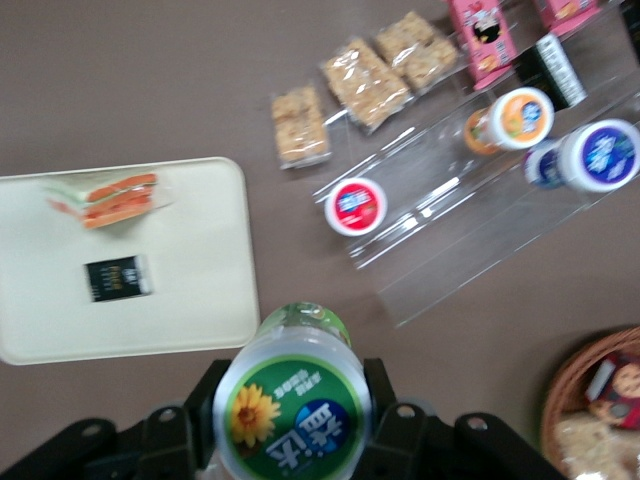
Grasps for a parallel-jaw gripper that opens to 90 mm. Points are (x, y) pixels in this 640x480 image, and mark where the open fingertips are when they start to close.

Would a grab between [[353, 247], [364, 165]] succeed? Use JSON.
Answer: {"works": true}

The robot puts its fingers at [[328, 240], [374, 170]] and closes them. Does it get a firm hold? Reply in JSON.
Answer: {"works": true}

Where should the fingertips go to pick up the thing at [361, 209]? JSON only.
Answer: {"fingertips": [[349, 242], [358, 169]]}

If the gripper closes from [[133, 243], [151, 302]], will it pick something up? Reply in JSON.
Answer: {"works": true}

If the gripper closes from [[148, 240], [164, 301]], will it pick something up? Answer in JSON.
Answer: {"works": false, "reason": "misses"}

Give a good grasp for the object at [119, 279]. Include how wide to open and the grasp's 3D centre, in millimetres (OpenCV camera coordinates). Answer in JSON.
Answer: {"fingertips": [[115, 250], [127, 302]], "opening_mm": 75, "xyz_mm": [-282, 50, 534]}

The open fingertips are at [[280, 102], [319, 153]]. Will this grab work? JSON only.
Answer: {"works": false, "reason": "finger_hits_object"}

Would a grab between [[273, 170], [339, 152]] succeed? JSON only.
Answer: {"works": true}

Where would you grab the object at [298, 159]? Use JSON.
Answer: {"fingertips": [[269, 133], [331, 122]]}

